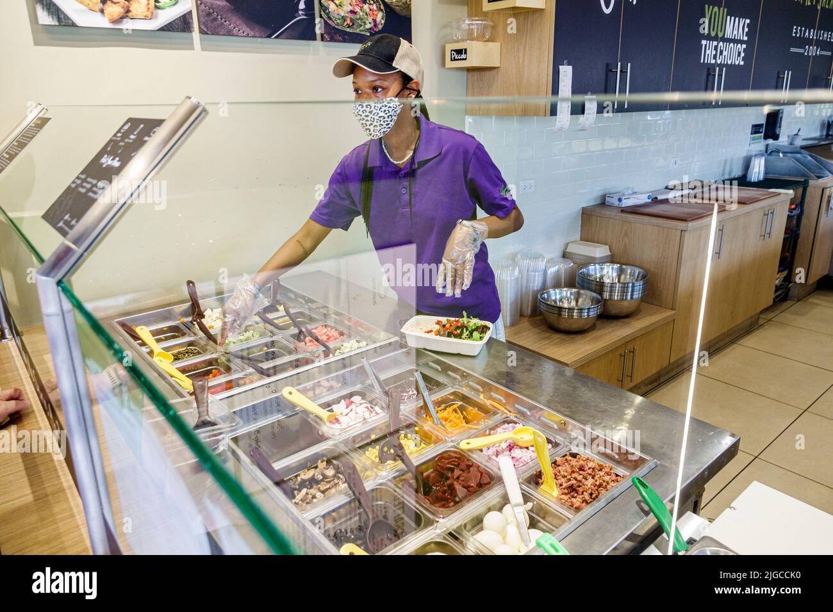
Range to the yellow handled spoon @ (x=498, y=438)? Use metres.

1.29m.

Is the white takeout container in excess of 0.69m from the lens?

Yes.

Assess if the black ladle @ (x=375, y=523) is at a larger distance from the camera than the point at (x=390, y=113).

No.

